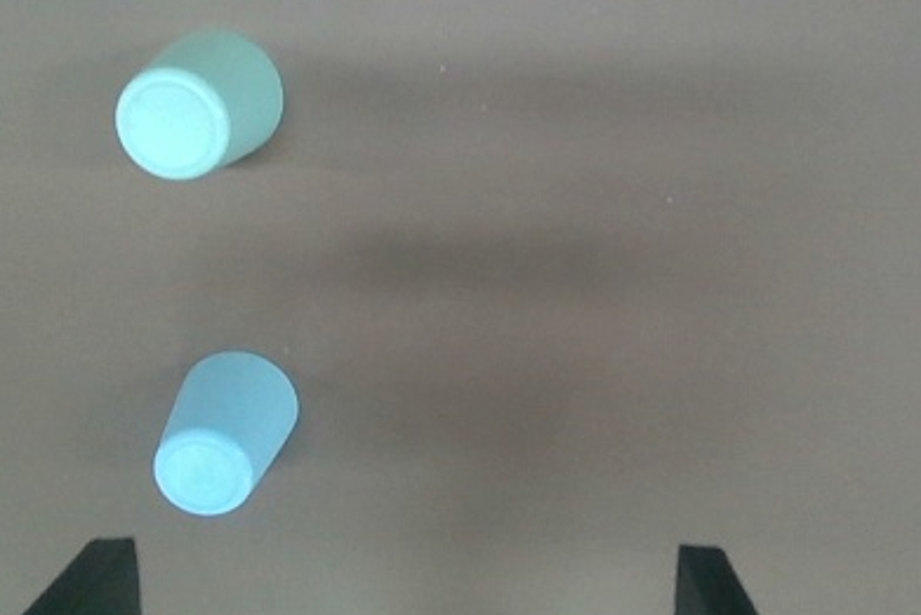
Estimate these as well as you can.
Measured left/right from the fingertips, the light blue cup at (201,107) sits 5 inches left.
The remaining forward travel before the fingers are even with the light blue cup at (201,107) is 12 inches.
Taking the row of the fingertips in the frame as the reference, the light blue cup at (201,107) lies above it.
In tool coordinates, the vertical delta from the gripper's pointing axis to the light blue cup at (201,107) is 3 inches up.
